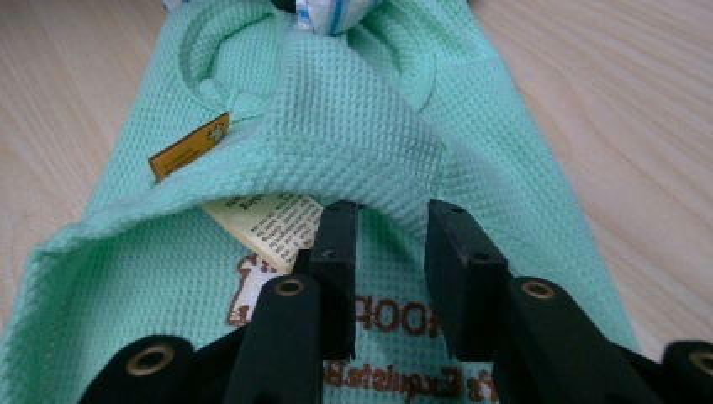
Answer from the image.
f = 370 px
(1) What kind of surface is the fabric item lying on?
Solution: A light wood-grain surface
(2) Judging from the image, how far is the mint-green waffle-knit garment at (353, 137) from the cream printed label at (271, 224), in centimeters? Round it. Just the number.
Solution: 3
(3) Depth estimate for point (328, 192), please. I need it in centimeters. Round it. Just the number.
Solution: 10
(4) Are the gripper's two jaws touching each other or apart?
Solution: The two jaws are apart, with a gap between them.
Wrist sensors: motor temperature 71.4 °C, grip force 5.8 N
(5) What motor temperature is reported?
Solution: 71.4 °C
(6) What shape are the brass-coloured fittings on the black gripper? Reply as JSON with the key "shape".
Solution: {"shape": "round"}
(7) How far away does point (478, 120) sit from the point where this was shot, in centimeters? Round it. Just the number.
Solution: 13
